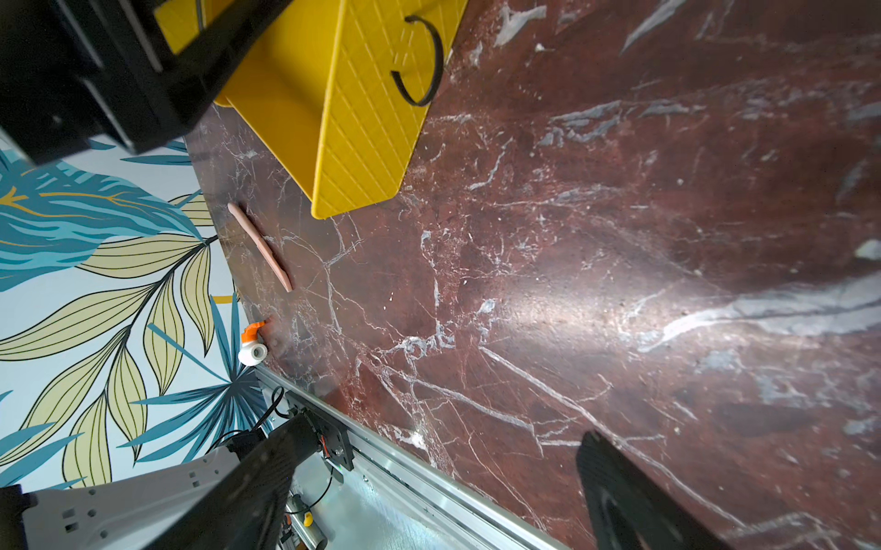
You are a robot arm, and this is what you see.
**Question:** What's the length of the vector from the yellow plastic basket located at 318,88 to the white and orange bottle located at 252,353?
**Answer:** ~50.1 cm

